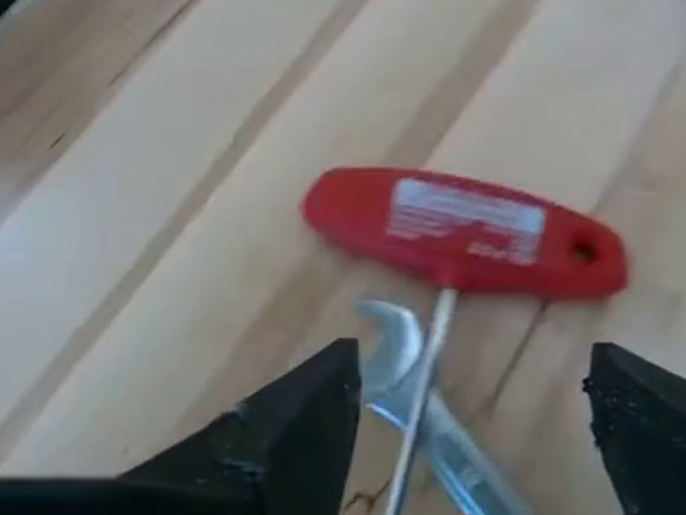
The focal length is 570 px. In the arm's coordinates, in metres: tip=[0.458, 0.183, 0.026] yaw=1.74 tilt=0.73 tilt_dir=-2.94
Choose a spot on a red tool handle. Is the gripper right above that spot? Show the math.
Red tool handle: at (478, 235)
Going straight down, the gripper lands at: (468, 390)
Gap right in the picture ≈ 0.002 m
Gap up in the picture ≈ 0.032 m
Picture right, in the arm's axes = (cos(yaw), sin(yaw)) = (cos(1.74), sin(1.74)) = (-0.168, 0.986)
Picture up, in the arm's axes = (-sin(yaw), cos(yaw)) = (-0.986, -0.168)
Move = gap right × picture right + gap up × picture up = 0.002 × (-0.168, 0.986) + 0.032 × (-0.986, -0.168) = (-0.032, -0.003) m
Goal = tip + move = (0.458, 0.183) + (-0.032, -0.003) = (0.426, 0.180) m
Distance to move = √((-0.032)² + (-0.003)²) = 0.032 m
Lined up (within 0.02 m)? 0.032 ≥ 0.02, so no
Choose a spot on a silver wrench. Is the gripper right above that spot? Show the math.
Silver wrench: at (497, 514)
Going straight down, the gripper lands at: (468, 390)
Gap right in the picture ≈ 0.005 m
Gap up in the picture ≈ -0.027 m
Picture right, in the arm's axes = (cos(yaw), sin(yaw)) = (cos(1.74), sin(1.74)) = (-0.168, 0.986)
Picture up, in the arm's axes = (-sin(yaw), cos(yaw)) = (-0.986, -0.168)
Move = gap right × picture right + gap up × picture up = 0.005 × (-0.168, 0.986) + (-0.027) × (-0.986, -0.168) = (0.026, 0.009) m
Goal = tip + move = (0.458, 0.183) + (0.026, 0.009) = (0.484, 0.192) m
Distance to move = √(0.026² + 0.009²) = 0.028 m
Lined up (within 0.02 m)? 0.028 ≥ 0.02, so no
